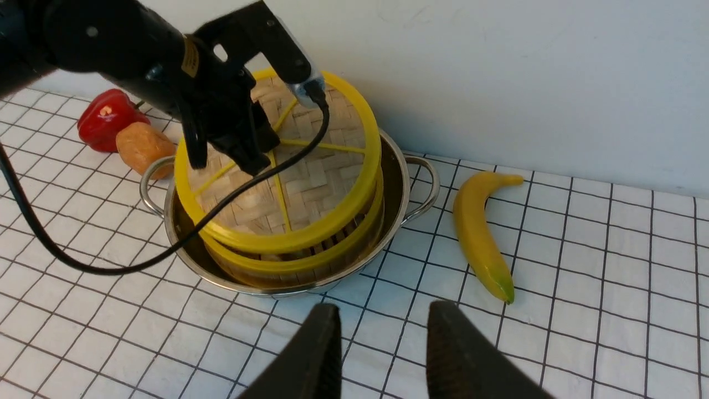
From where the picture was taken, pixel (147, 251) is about 0.621m away.
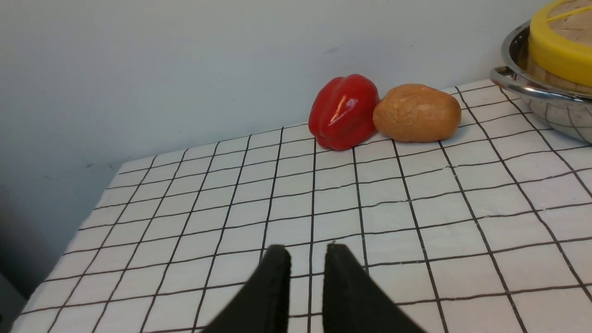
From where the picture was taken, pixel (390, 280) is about 0.319m away.
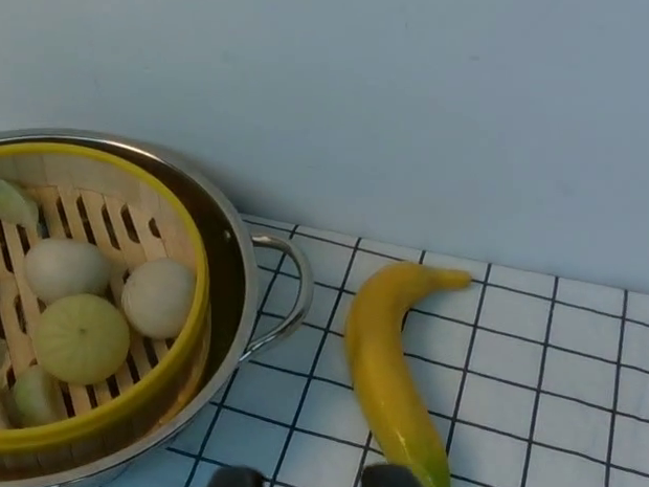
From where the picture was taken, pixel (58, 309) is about 0.565m away.
